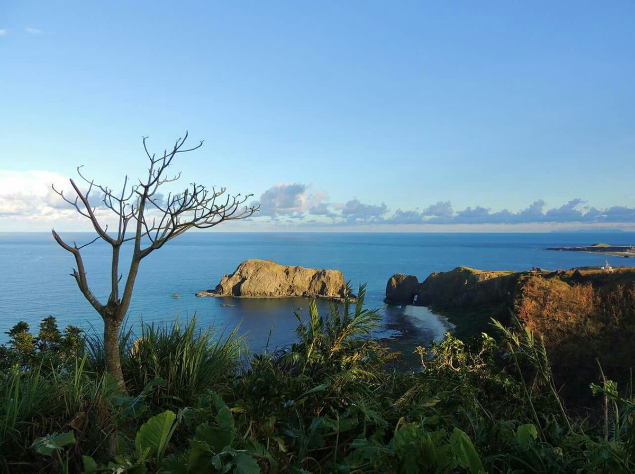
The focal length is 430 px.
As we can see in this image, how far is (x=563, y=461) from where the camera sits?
2.02m

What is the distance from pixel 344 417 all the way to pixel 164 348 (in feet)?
8.72

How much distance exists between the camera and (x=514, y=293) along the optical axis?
105 feet

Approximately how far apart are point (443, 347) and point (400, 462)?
331cm

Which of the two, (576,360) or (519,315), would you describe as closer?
(576,360)

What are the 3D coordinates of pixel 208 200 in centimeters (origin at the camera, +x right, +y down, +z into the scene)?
(-129, -43, 501)

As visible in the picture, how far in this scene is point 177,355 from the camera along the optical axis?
13.3 feet

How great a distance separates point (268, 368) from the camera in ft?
10.1

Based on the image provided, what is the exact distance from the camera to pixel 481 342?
5.62 metres

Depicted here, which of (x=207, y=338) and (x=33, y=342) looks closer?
(x=207, y=338)

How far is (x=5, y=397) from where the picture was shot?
2658 millimetres

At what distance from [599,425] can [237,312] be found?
78.2m

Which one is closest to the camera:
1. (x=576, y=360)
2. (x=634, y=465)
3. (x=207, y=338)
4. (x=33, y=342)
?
(x=634, y=465)

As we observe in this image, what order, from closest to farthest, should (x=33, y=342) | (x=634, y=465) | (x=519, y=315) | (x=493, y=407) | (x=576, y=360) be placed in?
(x=634, y=465), (x=493, y=407), (x=33, y=342), (x=576, y=360), (x=519, y=315)

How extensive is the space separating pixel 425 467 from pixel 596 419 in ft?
25.6

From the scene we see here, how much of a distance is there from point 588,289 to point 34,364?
31648mm

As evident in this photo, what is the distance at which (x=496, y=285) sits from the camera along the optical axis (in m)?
64.0

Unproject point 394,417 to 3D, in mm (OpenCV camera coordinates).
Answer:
(492, 1154, 2721)

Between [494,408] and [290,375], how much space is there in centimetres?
182

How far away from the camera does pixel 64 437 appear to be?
1999 millimetres

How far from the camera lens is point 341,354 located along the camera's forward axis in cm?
332

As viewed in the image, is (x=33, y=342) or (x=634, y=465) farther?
(x=33, y=342)

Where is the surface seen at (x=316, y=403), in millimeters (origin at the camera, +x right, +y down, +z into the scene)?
(-5, 1108, 2818)
